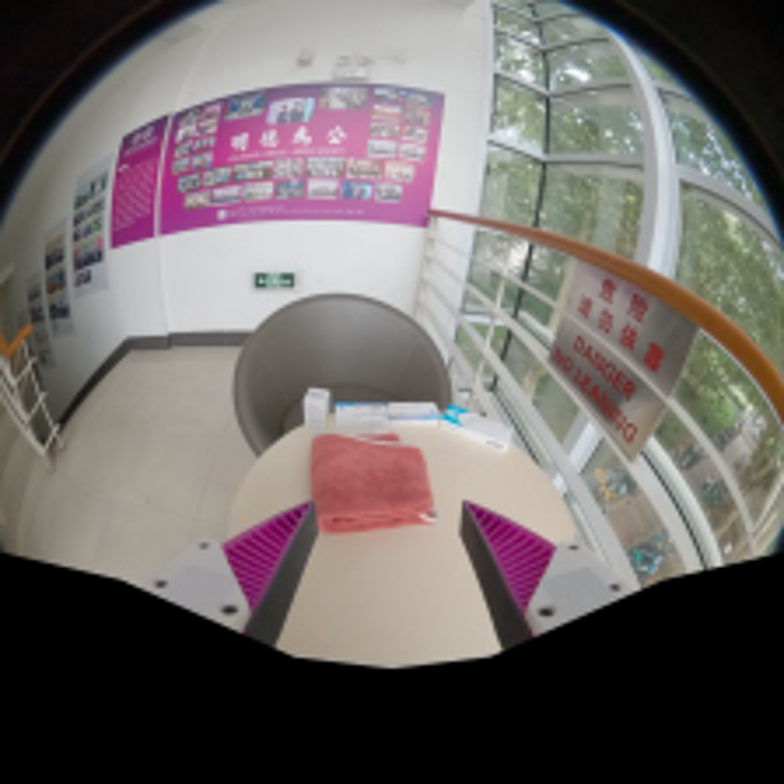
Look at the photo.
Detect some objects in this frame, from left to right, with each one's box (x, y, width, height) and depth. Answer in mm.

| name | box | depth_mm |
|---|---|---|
| gray chair | [234, 294, 218, 161] | 1229 |
| green exit sign | [256, 273, 38, 17] | 2156 |
| white small box | [304, 388, 25, 46] | 569 |
| red folded towel | [312, 434, 122, 98] | 448 |
| white small box | [336, 402, 52, 32] | 620 |
| white small box | [388, 402, 53, 25] | 649 |
| white small box | [441, 406, 70, 46] | 638 |

